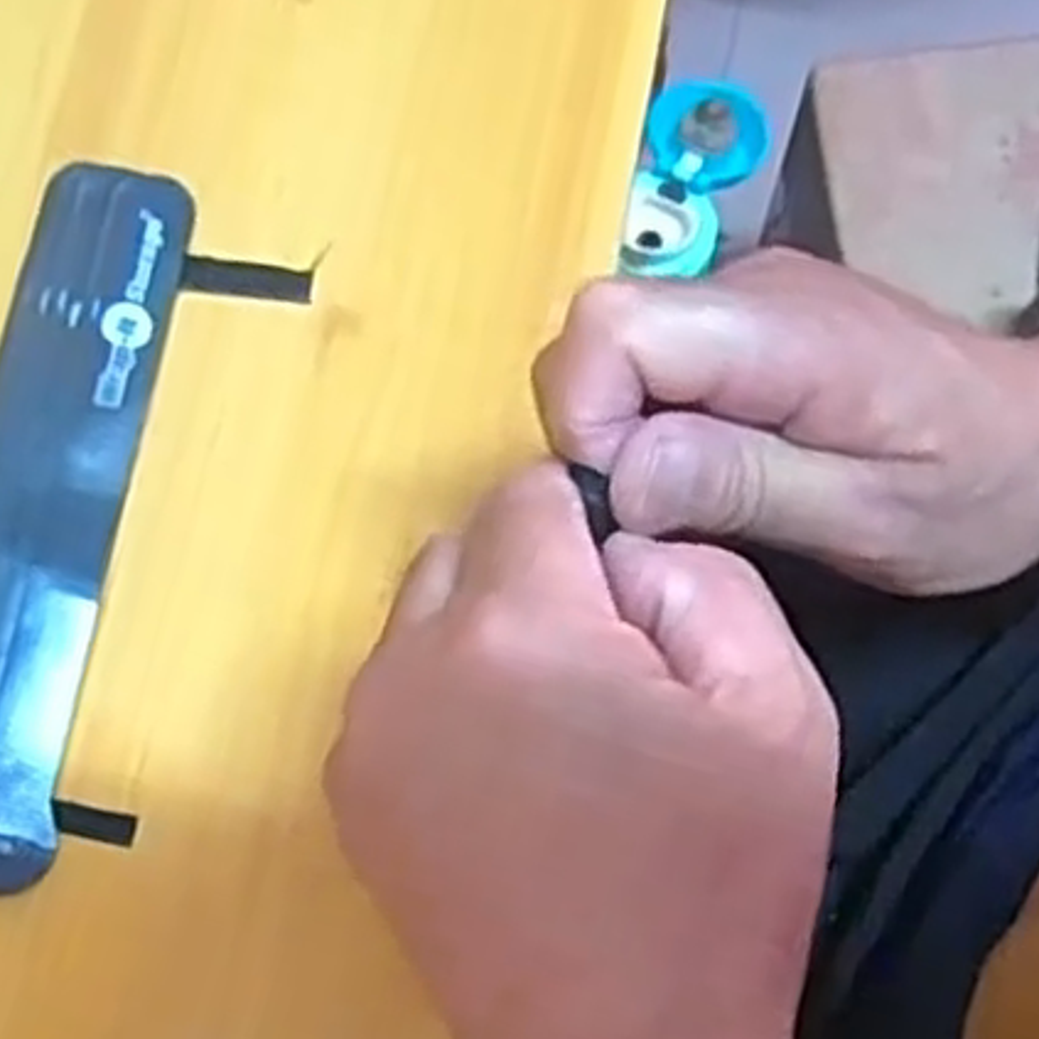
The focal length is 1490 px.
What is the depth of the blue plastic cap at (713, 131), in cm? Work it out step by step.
Opposite edges: (642, 139), (771, 139)
Actual size ≈ 6.5 cm
Size in pixels = 771 - 642 = 129 px
Distance = focal length × actual size / size in pixels = 1490 × 6.5 / 129 = 75.1 cm
